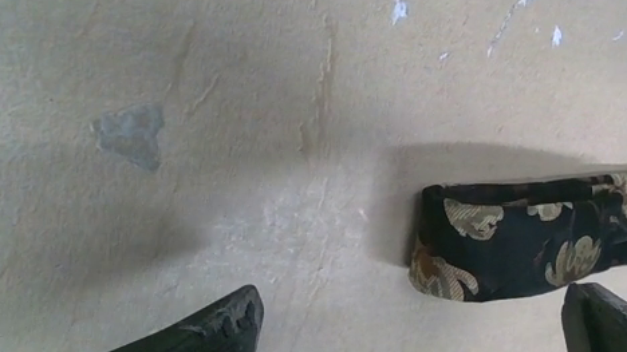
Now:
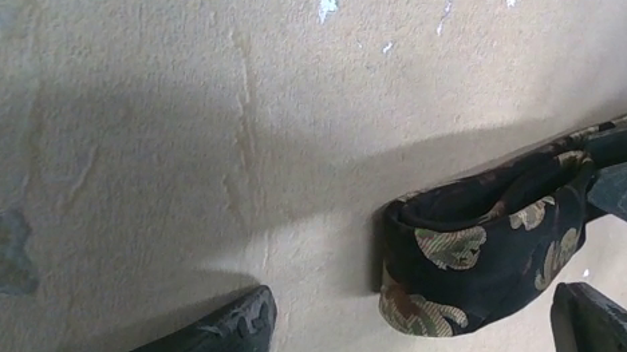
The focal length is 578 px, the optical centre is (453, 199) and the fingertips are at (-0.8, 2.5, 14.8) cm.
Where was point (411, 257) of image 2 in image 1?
[438, 222]
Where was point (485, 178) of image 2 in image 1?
[519, 186]
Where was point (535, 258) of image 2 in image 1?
[547, 250]
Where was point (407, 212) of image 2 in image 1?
[443, 190]
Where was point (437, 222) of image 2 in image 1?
[464, 198]
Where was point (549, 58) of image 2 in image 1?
[591, 99]
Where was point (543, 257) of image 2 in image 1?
[555, 252]
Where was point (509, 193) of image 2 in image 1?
[534, 195]
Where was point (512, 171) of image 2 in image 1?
[543, 185]
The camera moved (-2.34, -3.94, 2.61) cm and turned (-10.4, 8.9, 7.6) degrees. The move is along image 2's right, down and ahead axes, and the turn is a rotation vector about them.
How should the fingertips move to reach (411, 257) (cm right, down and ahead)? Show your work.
In image 1: (438, 222)
Lens distortion: small
Without the rotation = (438, 222) rotated by (10.4, -8.9, -7.6) degrees = (343, 124)
Parallax in y = 124 - 257 = -133 px
Pixels from centre = 124 - 199 = -75 px
Depth = (focal length * move down - pixels from centre * move ahead) / parallax = (578 * (-3.94) - (-75) * 2.61) / (-133) = (-2277.32 - (-195.75)) / (-133) = -2081.57 / (-133) = 15.7 cm
Right of the camera = (x - centre x) * depth / focal length = (411 - 453) * 15.7 / 578 = -1.1 cm
Down from the camera = (y - centre y) * depth / focal length = (257 - 199) * 15.7 / 578 = 1.6 cm
Offset = (right, down, depth) - fingertips = (-1.1, 1.6, 15.7) - (-0.8, 2.5, 14.8) = (-0.3, -0.9, 0.9) cm
Would closing now pinch that exact spot? maybe
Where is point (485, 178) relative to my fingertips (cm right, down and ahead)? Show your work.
In image 1: (519, 186)
Lens distortion: small
Without the rotation = (519, 186) rotated by (10.4, -8.9, -7.6) degrees = (420, 77)
Parallax in y = 77 - 178 = -101 px
Pixels from centre = 77 - 199 = -122 px
Depth = (focal length * move down - pixels from centre * move ahead) / parallax = (578 * (-3.94) - (-122) * 2.61) / (-101) = (-2277.32 - (-318.42)) / (-101) = -1958.9 / (-101) = 19.4 cm
Right of the camera = (x - centre x) * depth / focal length = (485 - 453) * 19.4 / 578 = 1.1 cm
Down from the camera = (y - centre y) * depth / focal length = (178 - 199) * 19.4 / 578 = -0.7 cm
Offset = (right, down, depth) - fingertips = (1.1, -0.7, 19.4) - (-0.8, 2.5, 14.8) = (1.9, -3.2, 4.6) cm
Would closing now pinch that exact spot? no
